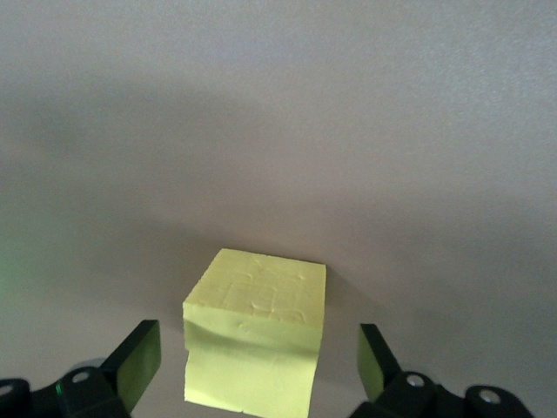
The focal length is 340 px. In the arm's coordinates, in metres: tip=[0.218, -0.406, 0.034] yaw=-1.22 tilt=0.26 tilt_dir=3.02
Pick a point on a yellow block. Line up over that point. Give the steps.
Yellow block: pixel (254, 311)
Going straight down, the gripper lands at: (260, 340)
Gap right in the image ≈ 0.000 m
Gap up in the image ≈ 0.022 m
Image right, in the arm's axes = (cos(yaw), sin(yaw)) = (cos(-1.22), sin(-1.22)) = (0.344, -0.939)
Image up, in the arm's axes = (-sin(yaw), cos(yaw)) = (0.939, 0.344)
Move = gap right * image right + gap up * image up = 0.000 * (0.344, -0.939) + 0.022 * (0.939, 0.344) = (0.021, 0.008) m
New position = tip + move = (0.218, -0.406) + (0.021, 0.008) = (0.239, -0.398) m
Length of the move = sqrt(0.021^2 + 0.008^2) = 0.022 m
Lined up to begin with (within 0.02 m)? 0.022 >= 0.02, so no
